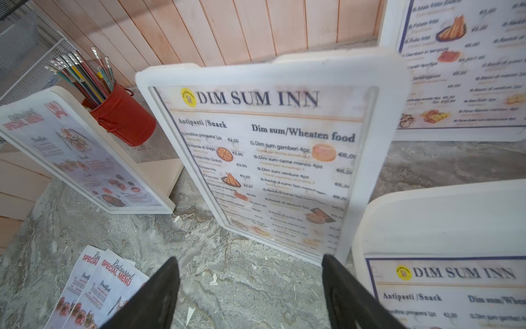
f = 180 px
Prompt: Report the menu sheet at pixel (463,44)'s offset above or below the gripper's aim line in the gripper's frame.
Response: Up by 4.1in.

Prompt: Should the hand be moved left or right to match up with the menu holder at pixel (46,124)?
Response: Left.

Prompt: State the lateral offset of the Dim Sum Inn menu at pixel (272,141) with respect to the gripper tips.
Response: Right by 0.5in.

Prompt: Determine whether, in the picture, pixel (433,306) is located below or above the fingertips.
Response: Below.

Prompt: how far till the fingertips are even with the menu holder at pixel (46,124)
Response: Around 6.0in.

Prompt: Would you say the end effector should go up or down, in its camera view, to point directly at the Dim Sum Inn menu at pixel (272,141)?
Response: Up.

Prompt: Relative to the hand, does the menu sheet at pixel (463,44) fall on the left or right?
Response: Right.

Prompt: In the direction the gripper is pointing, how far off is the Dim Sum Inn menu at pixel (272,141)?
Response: Around 2.1in.

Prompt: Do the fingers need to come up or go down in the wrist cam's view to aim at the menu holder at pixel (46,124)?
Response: Up.

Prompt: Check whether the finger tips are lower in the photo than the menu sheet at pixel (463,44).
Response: Yes.

